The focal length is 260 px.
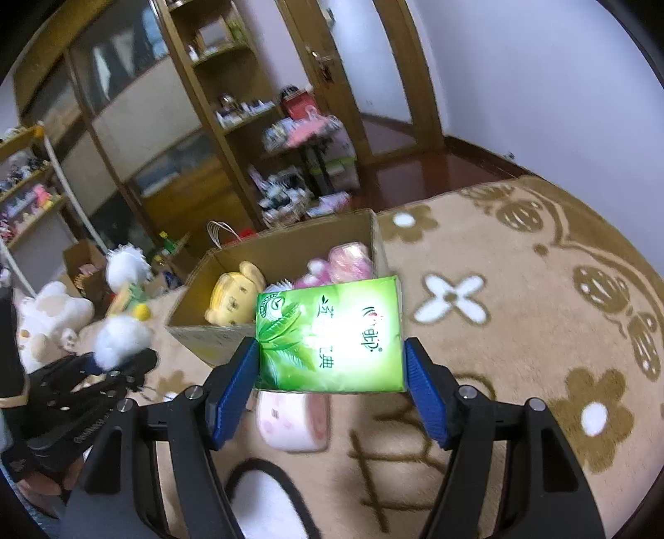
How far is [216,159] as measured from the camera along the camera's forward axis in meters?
1.21

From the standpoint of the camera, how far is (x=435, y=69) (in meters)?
1.37

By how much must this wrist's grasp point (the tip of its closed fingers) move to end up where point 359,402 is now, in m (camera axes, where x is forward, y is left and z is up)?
(0.106, -0.027, -0.092)

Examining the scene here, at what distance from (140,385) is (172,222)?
1.57 m

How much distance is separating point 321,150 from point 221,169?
55.7 cm

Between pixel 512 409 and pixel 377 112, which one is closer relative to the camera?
pixel 512 409

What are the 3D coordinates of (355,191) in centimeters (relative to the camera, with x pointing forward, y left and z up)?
(164.3, -16.2, 55.8)

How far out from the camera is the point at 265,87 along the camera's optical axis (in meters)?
1.15

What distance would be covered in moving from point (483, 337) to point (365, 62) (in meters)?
2.00

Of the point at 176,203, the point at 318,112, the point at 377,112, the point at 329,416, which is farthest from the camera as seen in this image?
the point at 377,112

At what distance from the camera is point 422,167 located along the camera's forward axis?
166.7cm

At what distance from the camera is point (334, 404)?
24.2 centimetres

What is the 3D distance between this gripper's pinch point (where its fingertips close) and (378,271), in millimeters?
104

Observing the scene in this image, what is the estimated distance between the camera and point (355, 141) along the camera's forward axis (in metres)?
1.73

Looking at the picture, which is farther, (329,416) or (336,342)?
(329,416)

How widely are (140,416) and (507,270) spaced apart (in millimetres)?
356

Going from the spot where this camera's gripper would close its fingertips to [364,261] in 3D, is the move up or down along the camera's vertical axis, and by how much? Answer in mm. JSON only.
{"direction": "up", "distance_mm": 52}

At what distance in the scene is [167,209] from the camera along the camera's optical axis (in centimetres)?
132.5

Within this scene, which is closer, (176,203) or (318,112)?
(176,203)

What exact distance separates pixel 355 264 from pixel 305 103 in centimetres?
157.7

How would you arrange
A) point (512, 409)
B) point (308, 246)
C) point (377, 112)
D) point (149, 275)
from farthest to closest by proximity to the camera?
point (377, 112) > point (149, 275) > point (308, 246) > point (512, 409)

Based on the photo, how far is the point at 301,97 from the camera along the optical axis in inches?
53.36

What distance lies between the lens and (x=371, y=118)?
169.2 cm

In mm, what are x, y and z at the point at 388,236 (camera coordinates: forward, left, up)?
(402, -91, 62)

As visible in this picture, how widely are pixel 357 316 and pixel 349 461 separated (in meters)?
0.18

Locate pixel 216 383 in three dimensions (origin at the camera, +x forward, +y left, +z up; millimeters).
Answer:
(76, 40, -37)

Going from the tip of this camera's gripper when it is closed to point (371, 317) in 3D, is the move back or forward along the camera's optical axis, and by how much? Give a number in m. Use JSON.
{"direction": "back", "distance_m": 0.025}
